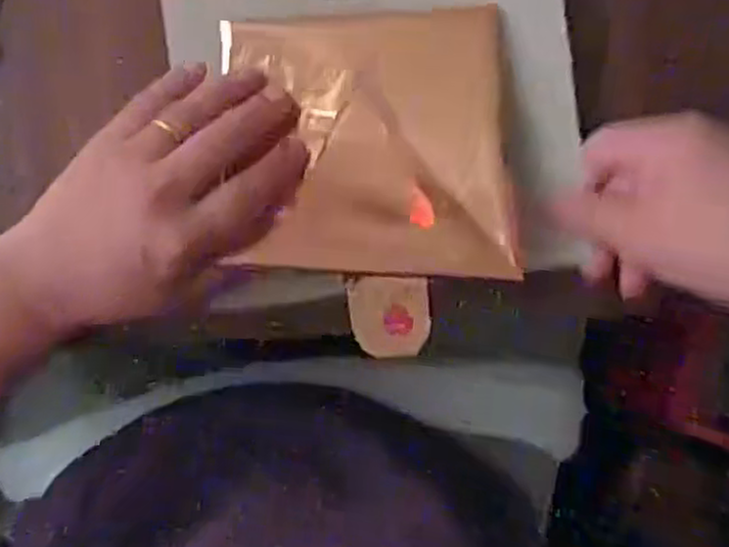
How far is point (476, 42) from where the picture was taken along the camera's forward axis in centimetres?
37.0

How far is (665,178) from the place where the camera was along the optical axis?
1.184ft

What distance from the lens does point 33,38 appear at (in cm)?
34.8

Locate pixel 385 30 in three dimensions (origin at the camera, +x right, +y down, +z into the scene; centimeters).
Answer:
(1.0, -12.1, 37.2)

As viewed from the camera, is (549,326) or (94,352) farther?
(549,326)

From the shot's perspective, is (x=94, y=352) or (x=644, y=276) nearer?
(x=94, y=352)

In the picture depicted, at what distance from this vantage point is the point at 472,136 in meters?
0.37

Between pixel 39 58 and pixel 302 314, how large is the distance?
0.18 meters

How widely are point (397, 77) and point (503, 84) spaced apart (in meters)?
0.05

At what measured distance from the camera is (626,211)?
365 millimetres

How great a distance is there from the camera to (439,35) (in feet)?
1.22

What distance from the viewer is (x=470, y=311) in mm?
378

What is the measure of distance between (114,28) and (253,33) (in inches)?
2.72

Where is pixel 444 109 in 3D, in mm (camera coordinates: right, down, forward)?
(38, -80, 365)

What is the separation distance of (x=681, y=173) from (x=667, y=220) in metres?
0.02

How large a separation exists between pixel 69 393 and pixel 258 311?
0.312 feet

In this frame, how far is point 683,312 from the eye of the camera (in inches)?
14.06

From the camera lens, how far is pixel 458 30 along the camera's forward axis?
371 millimetres

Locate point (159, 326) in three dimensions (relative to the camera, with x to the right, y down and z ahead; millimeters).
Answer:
(-93, 24, 328)

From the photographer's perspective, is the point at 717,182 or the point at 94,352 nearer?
the point at 94,352

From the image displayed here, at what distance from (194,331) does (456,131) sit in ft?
0.52
